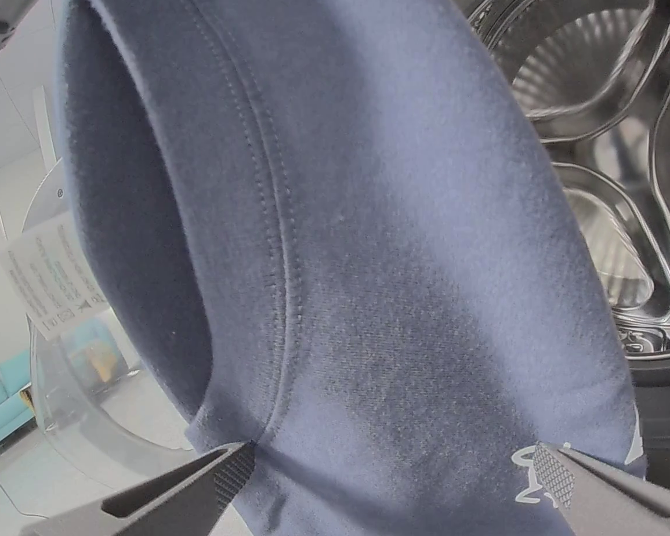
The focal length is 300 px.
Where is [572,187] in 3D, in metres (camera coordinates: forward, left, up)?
(0.326, -0.316, 0.118)

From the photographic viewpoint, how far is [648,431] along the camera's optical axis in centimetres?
10.6

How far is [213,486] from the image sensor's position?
2.91 inches

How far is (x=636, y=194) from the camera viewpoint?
0.251 metres

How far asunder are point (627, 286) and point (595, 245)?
7.9 centimetres

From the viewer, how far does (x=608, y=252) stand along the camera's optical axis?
0.319 m

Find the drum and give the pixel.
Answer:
[665,163]

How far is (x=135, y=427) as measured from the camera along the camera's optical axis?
1.064 ft

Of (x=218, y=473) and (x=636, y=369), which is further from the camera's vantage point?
(x=636, y=369)

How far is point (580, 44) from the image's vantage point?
247mm

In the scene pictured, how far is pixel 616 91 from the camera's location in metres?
0.229

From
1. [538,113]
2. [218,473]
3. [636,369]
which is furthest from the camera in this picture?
[538,113]

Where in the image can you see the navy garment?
[351, 232]

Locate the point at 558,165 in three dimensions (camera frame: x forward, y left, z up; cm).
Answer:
(32.6, -29.3, 14.6)

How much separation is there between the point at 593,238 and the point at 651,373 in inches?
10.47

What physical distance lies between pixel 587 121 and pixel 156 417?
0.652m

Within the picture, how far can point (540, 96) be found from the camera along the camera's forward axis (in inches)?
12.47

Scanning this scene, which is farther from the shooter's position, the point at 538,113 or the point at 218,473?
the point at 538,113

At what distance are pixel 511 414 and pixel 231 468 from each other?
0.309ft
